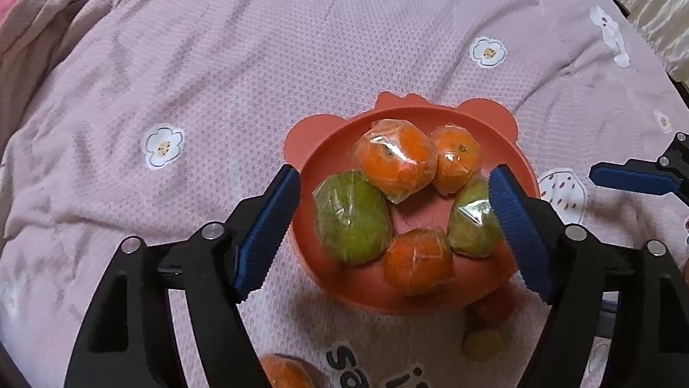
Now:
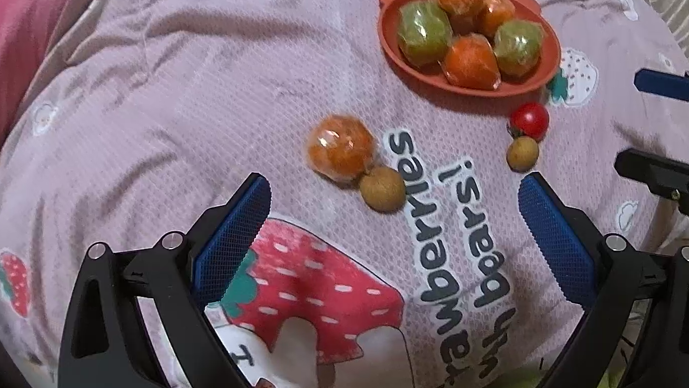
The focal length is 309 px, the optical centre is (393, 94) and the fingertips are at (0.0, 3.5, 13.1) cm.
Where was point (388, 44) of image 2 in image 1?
[305, 246]
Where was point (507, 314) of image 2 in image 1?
out of view
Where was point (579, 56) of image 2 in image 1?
[564, 177]
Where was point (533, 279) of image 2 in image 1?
out of view
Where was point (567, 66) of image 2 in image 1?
[549, 198]
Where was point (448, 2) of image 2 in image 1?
[378, 186]
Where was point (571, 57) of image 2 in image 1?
[554, 185]
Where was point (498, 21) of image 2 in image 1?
[455, 185]
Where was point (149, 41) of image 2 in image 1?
[60, 227]
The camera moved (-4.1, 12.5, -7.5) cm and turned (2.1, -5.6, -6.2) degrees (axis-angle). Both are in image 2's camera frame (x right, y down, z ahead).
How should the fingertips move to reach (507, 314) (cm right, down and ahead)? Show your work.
In image 1: out of view, so can't triangulate
Depth by eye ≈ 13.4 cm
Right of the camera ≈ 6.5 cm
Down from the camera ≈ 12.5 cm
Offset = (right, down, depth) - fingertips = (6.5, 12.5, 13.4) - (0.0, 3.5, 13.1) = (6.5, 9.0, 0.3) cm
Would the fingertips close on that exact spot? no
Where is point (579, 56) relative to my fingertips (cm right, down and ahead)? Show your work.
In image 1: (564, 177)
Lens distortion: too large to triangulate
Depth by eye ≈ 27.0 cm
Right of the camera ≈ 18.8 cm
Down from the camera ≈ -3.8 cm
Offset = (right, down, depth) - fingertips = (18.8, -3.8, 27.0) - (0.0, 3.5, 13.1) = (18.8, -7.3, 13.9) cm
Would the fingertips close on that exact spot? no
